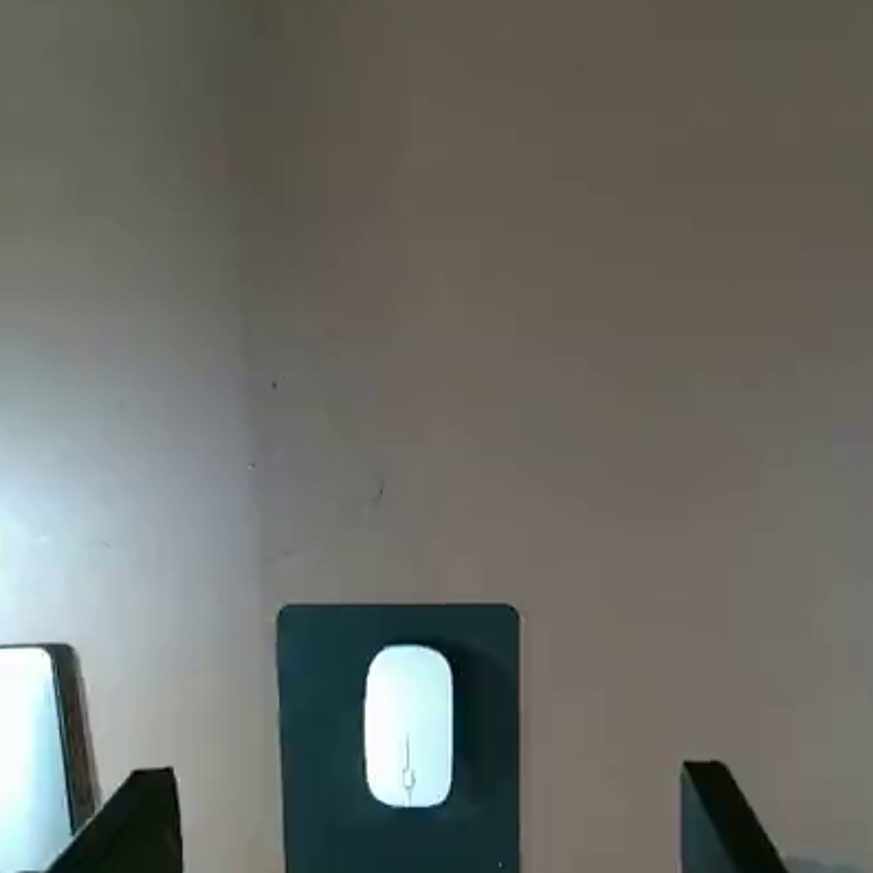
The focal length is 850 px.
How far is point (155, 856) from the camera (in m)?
0.13
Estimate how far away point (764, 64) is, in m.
0.53
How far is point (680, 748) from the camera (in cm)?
57.9
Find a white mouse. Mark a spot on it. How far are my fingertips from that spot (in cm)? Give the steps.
Where the fingertips would meet: at (437, 768), depth ≈ 15.6 cm
White mouse: at (410, 676), depth ≈ 55.6 cm
Ahead = object depth − fingertip depth = 55.6 − 15.6 = 40.0 cm
Right of the fingertips ≈ -4.0 cm
Down from the fingertips ≈ 8.0 cm
Distance = √(ahead² + right² + down²) = √(40.0² + (-4.0)² + 8.0²) = 41.0 cm
